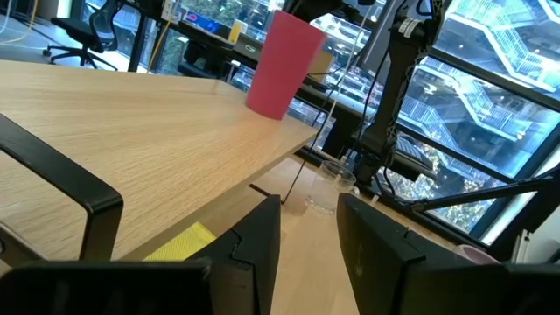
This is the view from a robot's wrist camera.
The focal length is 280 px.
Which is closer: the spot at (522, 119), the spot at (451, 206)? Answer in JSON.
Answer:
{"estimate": "spot at (451, 206)"}
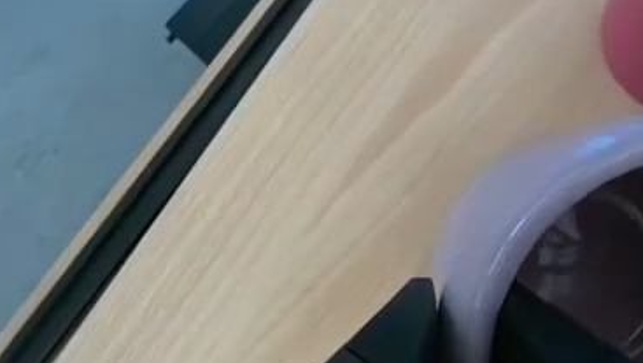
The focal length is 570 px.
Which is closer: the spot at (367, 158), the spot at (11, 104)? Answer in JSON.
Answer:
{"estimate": "spot at (367, 158)"}
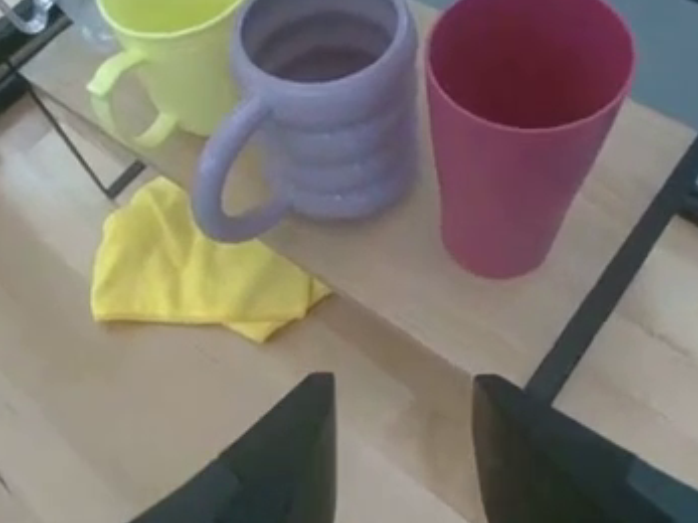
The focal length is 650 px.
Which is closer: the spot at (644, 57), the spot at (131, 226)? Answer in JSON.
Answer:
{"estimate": "spot at (131, 226)"}
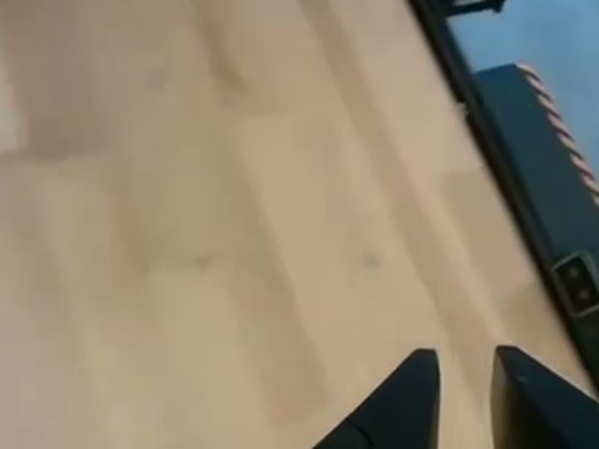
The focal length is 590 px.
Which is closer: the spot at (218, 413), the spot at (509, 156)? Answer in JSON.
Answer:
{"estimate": "spot at (218, 413)"}
